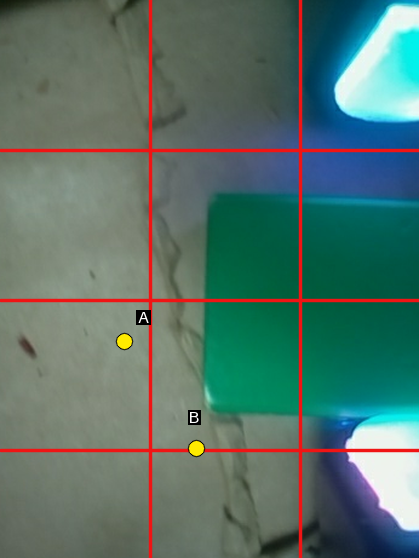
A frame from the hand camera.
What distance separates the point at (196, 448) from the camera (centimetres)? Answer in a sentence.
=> Along the camera's viewing axis, the point at (196, 448) is 6.4 cm out.
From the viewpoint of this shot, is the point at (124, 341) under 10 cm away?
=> Yes
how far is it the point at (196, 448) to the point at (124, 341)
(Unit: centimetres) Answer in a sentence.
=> The distance separating the point at (196, 448) and the point at (124, 341) is roughly 2.1 cm.
